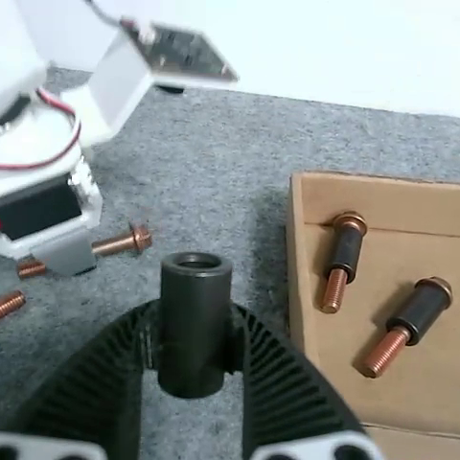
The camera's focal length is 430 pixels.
> Imagine arms parked at each side of the frame. Which arm, left or right, would need to stretch less to reach the bolt near <350, 225>?
(a) right (b) left
(a) right
> After flipping this image so top swaps with bottom, is the shallow brown cardboard box near <441, 404> on the left or right?
(a) left (b) right
(b) right
